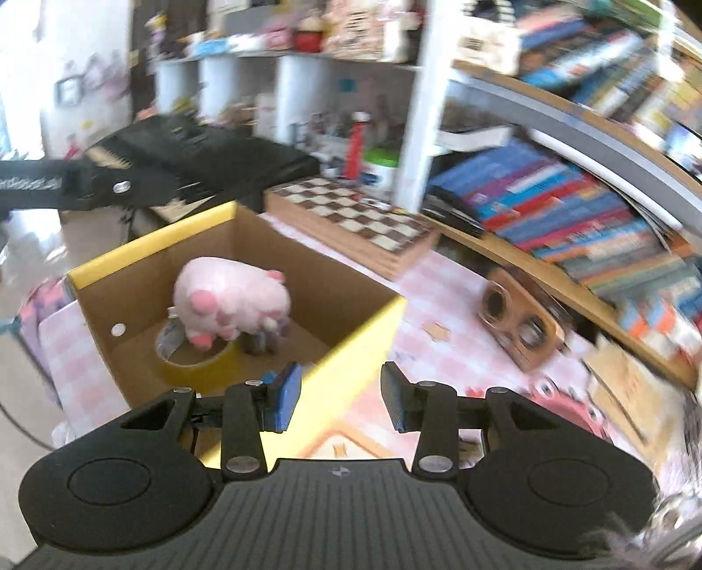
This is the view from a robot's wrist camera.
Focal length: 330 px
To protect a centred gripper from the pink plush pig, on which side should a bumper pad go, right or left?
Left
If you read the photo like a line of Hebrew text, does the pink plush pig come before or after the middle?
After
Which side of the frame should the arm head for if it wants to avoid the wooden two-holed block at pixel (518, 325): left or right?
Left
